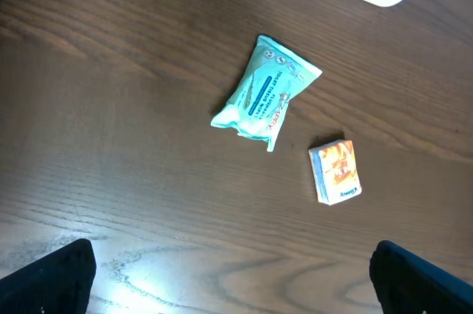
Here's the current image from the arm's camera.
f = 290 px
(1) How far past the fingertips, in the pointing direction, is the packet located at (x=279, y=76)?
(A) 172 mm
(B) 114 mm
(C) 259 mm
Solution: C
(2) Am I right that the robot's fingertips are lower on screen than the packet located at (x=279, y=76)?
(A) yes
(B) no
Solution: A
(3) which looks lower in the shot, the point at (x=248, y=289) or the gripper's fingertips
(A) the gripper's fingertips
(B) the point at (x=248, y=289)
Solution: B
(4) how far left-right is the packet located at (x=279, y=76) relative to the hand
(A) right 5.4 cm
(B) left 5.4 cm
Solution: A
